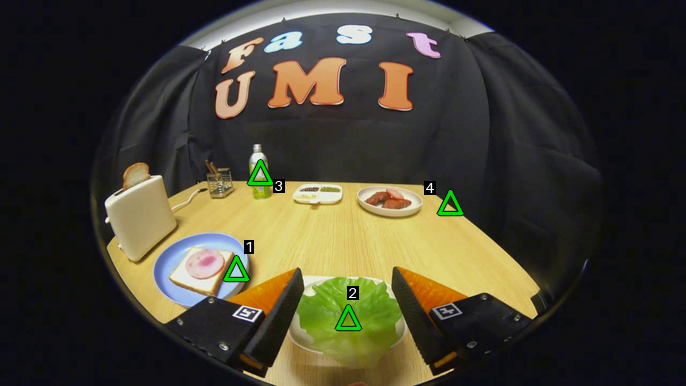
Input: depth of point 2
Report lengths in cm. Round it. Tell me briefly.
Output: The range from the camera to point 2 is 16 cm.
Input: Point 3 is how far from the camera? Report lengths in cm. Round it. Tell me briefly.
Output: Point 3 lies at roughly 51 cm from the camera.
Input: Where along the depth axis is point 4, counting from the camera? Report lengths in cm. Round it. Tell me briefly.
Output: From the lens, point 4 is about 77 cm away.
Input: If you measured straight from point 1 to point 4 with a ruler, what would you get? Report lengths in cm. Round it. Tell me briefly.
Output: Straight-line distance, point 1 to point 4: 89 cm.
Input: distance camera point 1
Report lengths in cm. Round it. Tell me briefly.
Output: The image puts point 1 at a depth of 23 cm.
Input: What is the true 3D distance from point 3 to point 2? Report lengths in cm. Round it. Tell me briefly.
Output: The straight-line distance between point 3 and point 2 is 52 cm.
